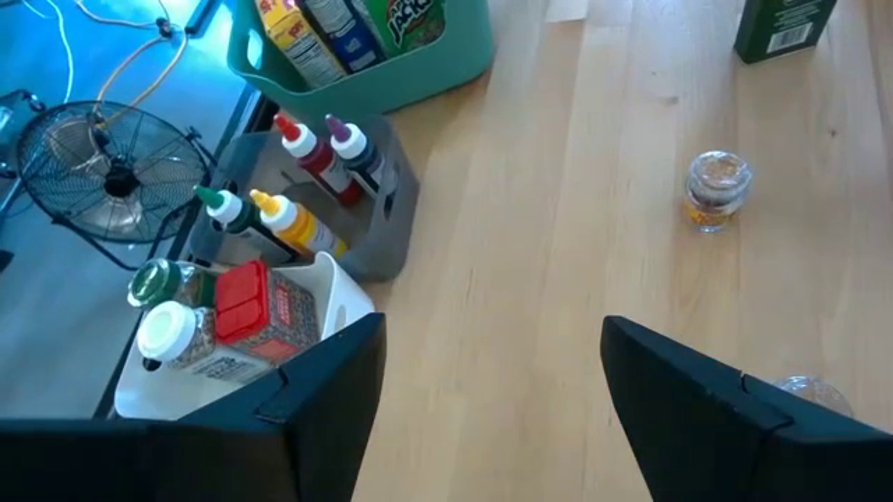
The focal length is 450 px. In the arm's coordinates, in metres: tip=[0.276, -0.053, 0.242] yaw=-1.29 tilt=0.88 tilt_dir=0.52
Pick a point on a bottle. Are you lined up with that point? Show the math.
Bottle: pixel (286, 216)
Spot straight below the gripper: (565, 443)
Gap right in the image ≈ -0.201 m
Gap up in the image ≈ 0.173 m
Image right, in the arm's axes = (cos(yaw), sin(yaw)) = (cos(-1.29), sin(-1.29)) = (0.277, -0.961)
Image up, in the arm's axes = (-sin(yaw), cos(yaw)) = (0.961, 0.277)
Move = gap right × image right + gap up × image up = -0.201 × (0.277, -0.961) + 0.173 × (0.961, 0.277) = (0.111, 0.241) m
Goal = tip + move = (0.276, -0.053) + (0.111, 0.241) = (0.387, 0.188) m
Distance to move = √(0.111² + 0.241²) = 0.265 m
Lined up (within 0.02 m)? 0.265 ≥ 0.02, so no
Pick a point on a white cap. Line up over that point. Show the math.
White cap: pixel (165, 332)
Spot straight below the gripper: (565, 443)
Gap right in the image ≈ -0.275 m
Gap up in the image ≈ 0.074 m
Image right, in the arm's axes = (cos(yaw), sin(yaw)) = (cos(-1.29), sin(-1.29)) = (0.277, -0.961)
Image up, in the arm's axes = (-sin(yaw), cos(yaw)) = (0.961, 0.277)
Move = gap right × image right + gap up × image up = -0.275 × (0.277, -0.961) + 0.074 × (0.961, 0.277) = (-0.005, 0.285) m
Goal = tip + move = (0.276, -0.053) + (-0.005, 0.285) = (0.271, 0.232) m
Distance to move = √((-0.005)² + 0.285²) = 0.285 m
Lined up before moving (within 0.02 m)? 0.285 ≥ 0.02, so no
